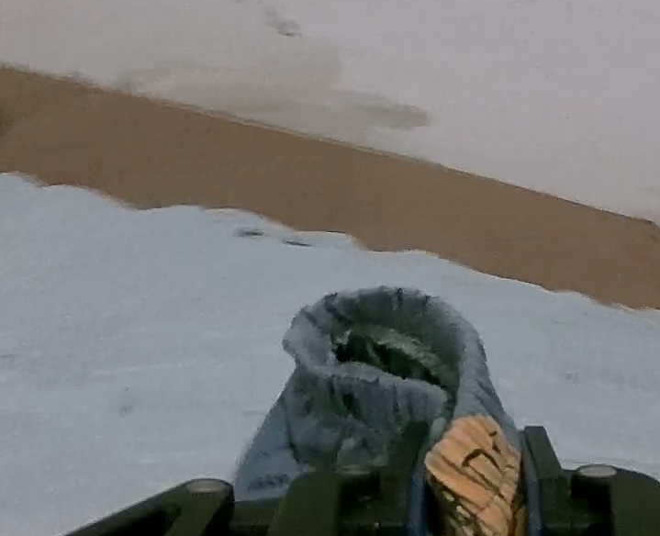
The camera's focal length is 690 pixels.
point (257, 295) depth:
0.6 meters.
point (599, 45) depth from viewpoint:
1.3 meters.
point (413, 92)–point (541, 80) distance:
0.3 meters.
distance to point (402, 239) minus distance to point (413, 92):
-0.4 meters.
